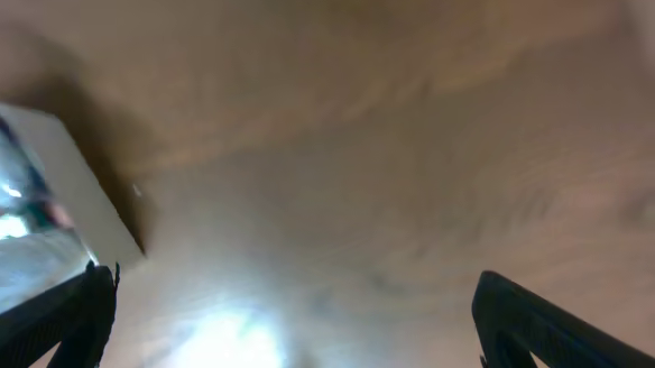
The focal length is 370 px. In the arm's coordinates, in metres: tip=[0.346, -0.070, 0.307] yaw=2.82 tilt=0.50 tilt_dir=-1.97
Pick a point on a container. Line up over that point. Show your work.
Container: pixel (61, 177)
Where the gripper would land: (282, 214)
Error right in the image ≈ -0.210 m
Error up in the image ≈ 0.038 m
Image right, in the arm's axes = (cos(yaw), sin(yaw)) = (cos(2.82), sin(2.82)) = (-0.949, 0.316)
Image up, in the arm's axes = (-sin(yaw), cos(yaw)) = (-0.316, -0.949)
Move = error right * image right + error up * image up = -0.210 * (-0.949, 0.316) + 0.038 * (-0.316, -0.949) = (0.187, -0.102) m
Goal = tip + move = (0.346, -0.070) + (0.187, -0.102) = (0.533, -0.172) m
Length of the move = sqrt(0.187^2 + (-0.102)^2) = 0.213 m
Already lined up (within 0.02 m)? 0.213 >= 0.02, so no
